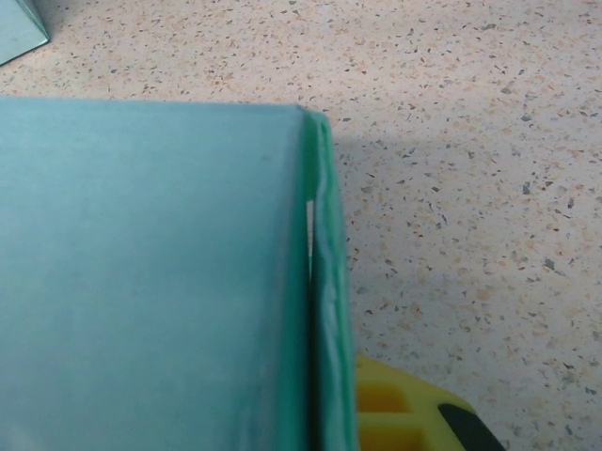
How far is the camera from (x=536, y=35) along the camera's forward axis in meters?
0.18

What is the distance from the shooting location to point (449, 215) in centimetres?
14.4

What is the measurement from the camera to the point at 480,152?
155 mm

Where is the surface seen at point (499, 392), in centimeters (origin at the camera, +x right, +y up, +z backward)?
(6.3, -5.2, -11.6)

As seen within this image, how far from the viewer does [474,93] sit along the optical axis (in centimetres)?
16.9

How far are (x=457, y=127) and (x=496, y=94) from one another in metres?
0.03

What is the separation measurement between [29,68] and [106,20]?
0.06m

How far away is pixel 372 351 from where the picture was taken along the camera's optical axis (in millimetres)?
126

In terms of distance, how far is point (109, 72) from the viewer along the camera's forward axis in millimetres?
207

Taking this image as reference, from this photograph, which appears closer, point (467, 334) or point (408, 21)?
point (467, 334)

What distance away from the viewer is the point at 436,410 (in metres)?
0.07

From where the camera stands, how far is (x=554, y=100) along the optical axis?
162 mm

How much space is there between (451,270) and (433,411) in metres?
0.08

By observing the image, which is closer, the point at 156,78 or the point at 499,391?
the point at 499,391

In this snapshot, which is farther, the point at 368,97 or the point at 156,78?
the point at 156,78

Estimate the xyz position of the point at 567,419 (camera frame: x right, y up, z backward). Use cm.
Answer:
(8.0, -5.8, -11.0)

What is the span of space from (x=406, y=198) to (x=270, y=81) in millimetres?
95

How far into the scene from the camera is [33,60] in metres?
0.22

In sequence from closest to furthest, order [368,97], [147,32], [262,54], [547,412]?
[547,412], [368,97], [262,54], [147,32]

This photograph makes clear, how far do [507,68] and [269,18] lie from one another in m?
0.13

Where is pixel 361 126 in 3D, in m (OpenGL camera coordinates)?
(0.027, 0.047, -0.168)

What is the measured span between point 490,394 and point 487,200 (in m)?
0.07

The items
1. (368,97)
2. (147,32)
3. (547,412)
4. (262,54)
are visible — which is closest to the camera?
(547,412)
